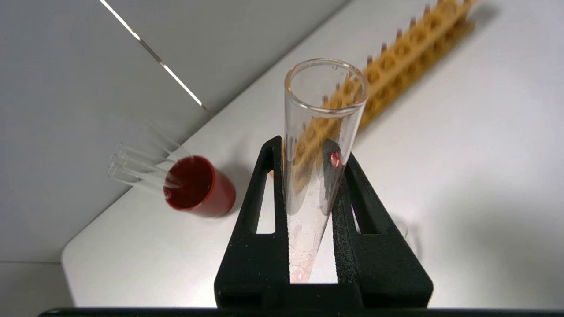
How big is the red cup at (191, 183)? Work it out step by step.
Real span ≈ 10.6 cm
Opposite edges: (167, 178), (235, 193)
Span in the image = sqrt((235 - 167)^2 + (193 - 178)^2) = 70 px
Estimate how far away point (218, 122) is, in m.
0.537
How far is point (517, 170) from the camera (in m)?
0.374
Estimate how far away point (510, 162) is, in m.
0.380
